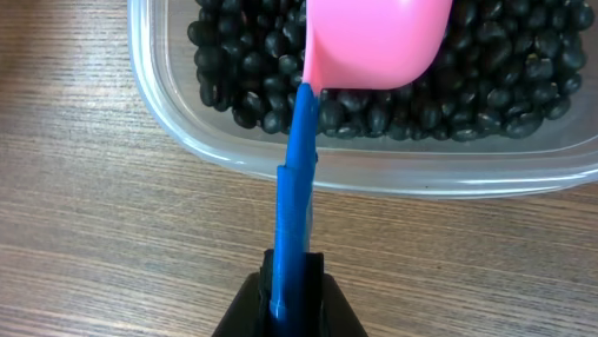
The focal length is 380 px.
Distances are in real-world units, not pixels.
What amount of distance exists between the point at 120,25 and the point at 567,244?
23.8 cm

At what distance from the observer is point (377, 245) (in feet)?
0.599

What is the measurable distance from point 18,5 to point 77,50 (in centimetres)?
4.5

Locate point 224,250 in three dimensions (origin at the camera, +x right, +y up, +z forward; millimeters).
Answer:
(-38, -41, 196)

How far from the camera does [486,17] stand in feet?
0.449

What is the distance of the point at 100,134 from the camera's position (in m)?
0.202

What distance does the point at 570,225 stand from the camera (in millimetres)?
168

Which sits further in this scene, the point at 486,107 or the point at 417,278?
the point at 417,278

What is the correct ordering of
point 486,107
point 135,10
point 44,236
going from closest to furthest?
point 135,10, point 486,107, point 44,236

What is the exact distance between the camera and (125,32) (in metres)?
0.194

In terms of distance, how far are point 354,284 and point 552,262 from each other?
3.45 inches

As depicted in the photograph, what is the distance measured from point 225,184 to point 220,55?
0.074m

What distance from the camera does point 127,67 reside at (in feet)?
0.640

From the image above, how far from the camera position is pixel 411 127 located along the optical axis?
138mm

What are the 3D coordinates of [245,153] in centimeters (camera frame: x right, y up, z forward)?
(-1.6, 0.5, 11.6)

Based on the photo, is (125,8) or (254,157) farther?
(125,8)

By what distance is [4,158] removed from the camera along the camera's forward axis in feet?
0.700

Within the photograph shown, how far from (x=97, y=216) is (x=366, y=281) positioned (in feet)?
0.481

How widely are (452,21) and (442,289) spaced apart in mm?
118

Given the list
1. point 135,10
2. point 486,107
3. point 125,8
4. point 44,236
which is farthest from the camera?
point 44,236

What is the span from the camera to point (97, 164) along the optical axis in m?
0.203

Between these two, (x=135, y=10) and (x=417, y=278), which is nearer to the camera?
(x=135, y=10)

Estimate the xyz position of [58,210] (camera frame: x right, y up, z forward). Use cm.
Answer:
(-13.4, -2.3, 21.0)
